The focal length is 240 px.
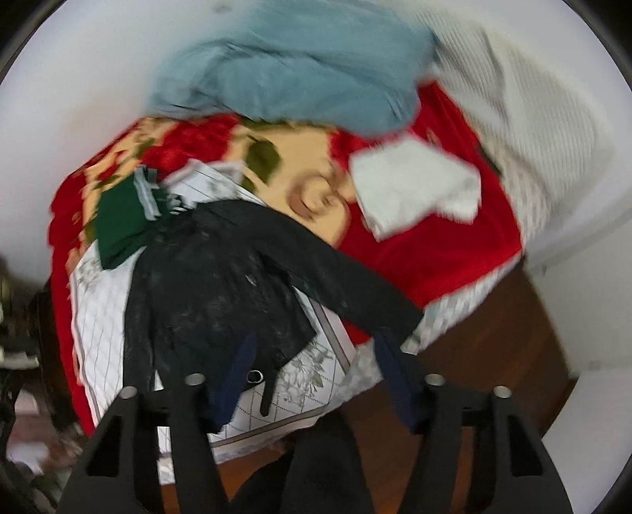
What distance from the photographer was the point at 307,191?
2.097ft

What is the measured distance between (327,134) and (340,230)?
375 mm

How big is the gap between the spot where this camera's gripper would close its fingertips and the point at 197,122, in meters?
0.984

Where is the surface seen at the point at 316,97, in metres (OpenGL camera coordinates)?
(0.024, 0.548, -0.656)

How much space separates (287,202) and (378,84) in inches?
20.33

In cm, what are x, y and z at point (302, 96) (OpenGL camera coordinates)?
(-2.1, 55.5, -65.9)

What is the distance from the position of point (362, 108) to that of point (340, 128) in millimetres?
105

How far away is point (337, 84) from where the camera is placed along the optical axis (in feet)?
2.044

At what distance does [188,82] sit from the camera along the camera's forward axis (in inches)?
24.48

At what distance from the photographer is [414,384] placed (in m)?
0.079

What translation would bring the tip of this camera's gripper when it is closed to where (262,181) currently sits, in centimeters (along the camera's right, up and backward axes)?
(-13.2, 27.7, -52.8)

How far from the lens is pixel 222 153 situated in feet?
2.312

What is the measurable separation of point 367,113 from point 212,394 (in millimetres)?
829

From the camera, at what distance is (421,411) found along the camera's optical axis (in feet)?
0.225

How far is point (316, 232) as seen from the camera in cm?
59.5

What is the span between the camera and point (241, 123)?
29.95 inches

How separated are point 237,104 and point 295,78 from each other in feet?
0.733

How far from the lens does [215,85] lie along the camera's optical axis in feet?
2.114

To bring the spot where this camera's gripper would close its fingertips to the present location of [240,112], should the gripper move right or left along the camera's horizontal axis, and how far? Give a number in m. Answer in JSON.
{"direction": "left", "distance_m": 0.249}

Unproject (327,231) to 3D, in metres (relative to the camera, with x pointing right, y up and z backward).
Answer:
(0.044, 0.086, -0.596)

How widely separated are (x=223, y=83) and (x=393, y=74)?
574mm
